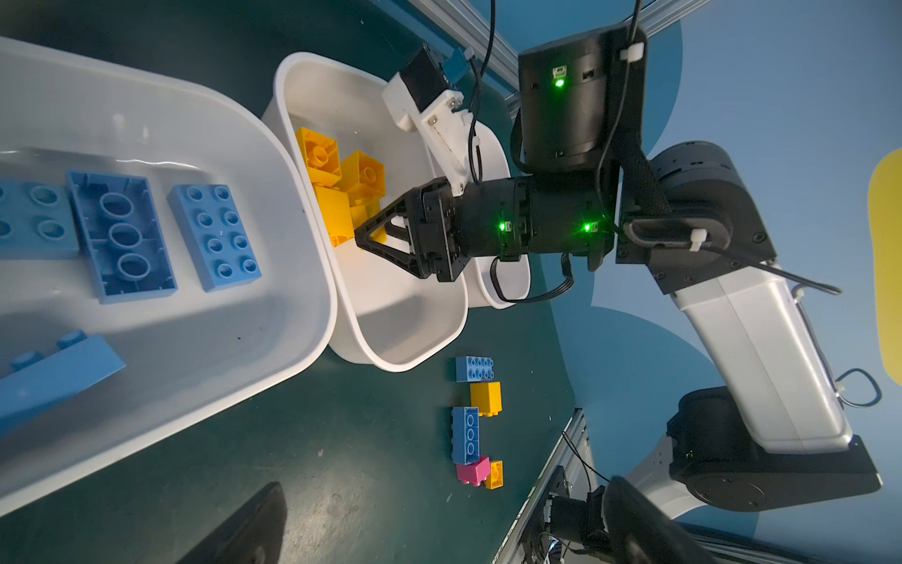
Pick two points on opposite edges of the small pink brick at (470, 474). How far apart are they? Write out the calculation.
Physical size: about 4.3 cm
Edge pixels: (458, 478), (490, 468)
Size in the image = sqrt((490 - 458)^2 + (478 - 468)^2) = 34 px
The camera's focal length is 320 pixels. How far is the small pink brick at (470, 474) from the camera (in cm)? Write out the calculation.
Depth = focal length * physical size / size in the image = 320 * 4.3 / 34 = 40.5 cm
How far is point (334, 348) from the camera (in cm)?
27.7
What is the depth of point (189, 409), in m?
0.16
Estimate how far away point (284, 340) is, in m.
0.23
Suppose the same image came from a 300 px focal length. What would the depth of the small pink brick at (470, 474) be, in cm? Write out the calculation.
Depth = focal length * physical size / size in the image = 300 * 4.3 / 34 = 37.9 cm
